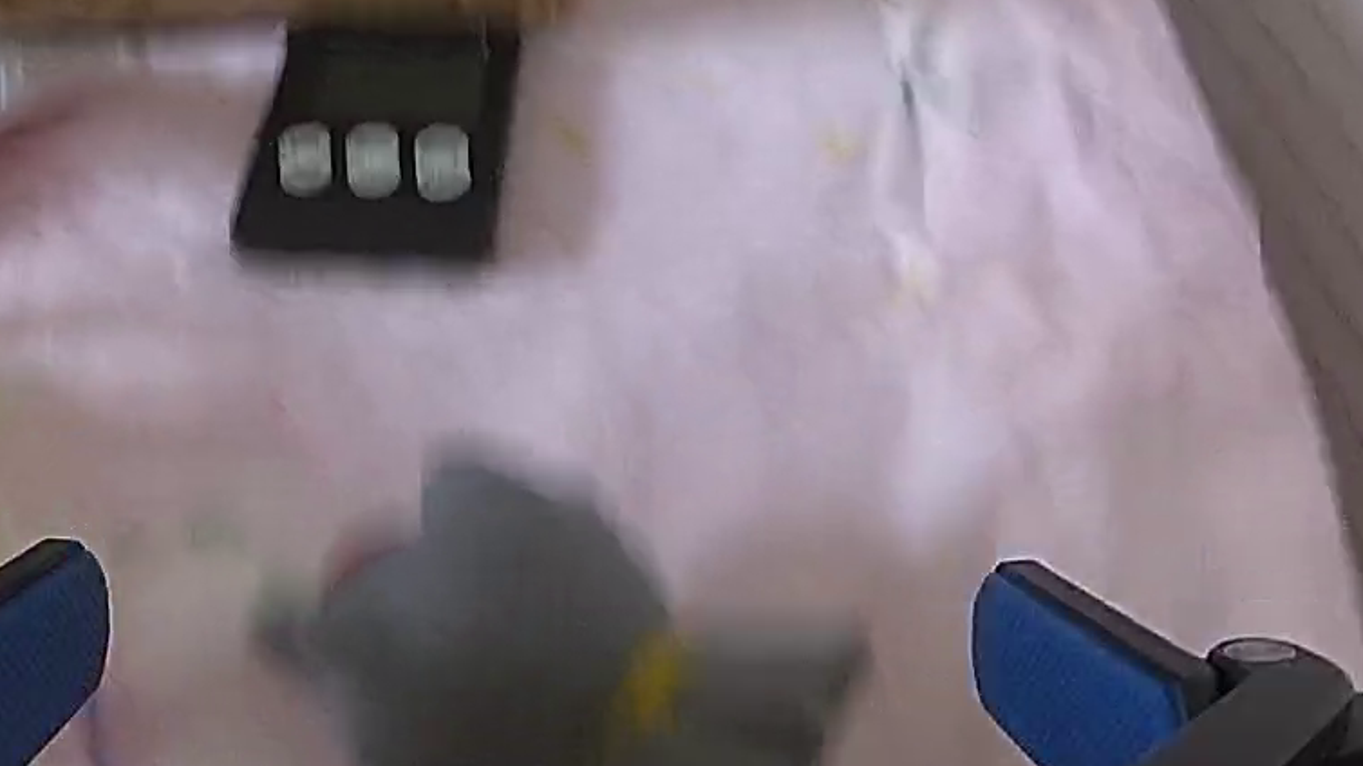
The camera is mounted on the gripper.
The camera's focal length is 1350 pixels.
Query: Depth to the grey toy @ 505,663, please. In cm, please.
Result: approximately 16.5 cm
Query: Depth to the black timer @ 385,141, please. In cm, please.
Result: approximately 27.2 cm
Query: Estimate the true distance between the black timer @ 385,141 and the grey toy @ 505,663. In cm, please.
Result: approximately 13.3 cm
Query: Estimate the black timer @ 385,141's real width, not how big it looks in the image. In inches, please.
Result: approximately 2.0 in
